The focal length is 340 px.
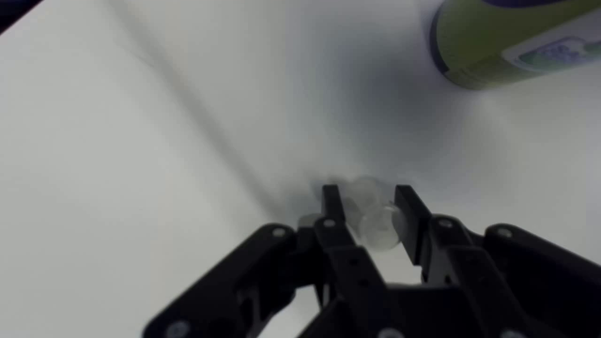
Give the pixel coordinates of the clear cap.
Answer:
[380,230]

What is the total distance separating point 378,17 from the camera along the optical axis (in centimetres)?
18.2

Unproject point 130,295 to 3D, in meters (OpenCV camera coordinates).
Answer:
(-0.104, 0.075, 0.208)

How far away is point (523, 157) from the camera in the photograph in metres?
0.187

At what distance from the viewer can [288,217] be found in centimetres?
19.7

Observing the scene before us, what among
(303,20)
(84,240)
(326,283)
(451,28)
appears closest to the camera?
(326,283)

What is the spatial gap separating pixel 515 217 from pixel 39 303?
286 mm

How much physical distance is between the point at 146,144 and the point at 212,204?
5.0cm

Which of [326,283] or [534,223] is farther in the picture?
[534,223]

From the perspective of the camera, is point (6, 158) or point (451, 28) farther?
point (6, 158)

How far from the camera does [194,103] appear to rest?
19.1cm

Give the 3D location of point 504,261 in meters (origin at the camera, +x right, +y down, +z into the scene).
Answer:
(0.067, 0.030, 0.115)

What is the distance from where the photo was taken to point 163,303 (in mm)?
207

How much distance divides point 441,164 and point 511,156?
3.7cm

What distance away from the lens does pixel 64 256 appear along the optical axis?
20.7 cm

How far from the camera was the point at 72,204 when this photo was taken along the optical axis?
20.2 centimetres

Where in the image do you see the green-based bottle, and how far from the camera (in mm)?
(497, 51), 126 mm

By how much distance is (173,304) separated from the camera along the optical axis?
3.44 inches

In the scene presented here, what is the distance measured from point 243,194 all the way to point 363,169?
0.069 m
